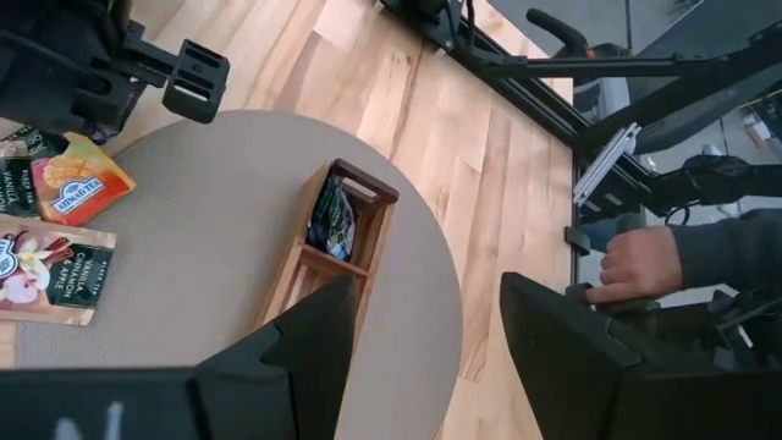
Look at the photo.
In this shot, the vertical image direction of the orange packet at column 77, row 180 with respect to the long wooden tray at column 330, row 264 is up.
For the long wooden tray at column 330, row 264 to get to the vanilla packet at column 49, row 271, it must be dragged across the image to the left.
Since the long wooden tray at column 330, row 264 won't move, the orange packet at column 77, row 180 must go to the right in the image to meet it.
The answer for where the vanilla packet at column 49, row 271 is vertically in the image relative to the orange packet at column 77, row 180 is down.
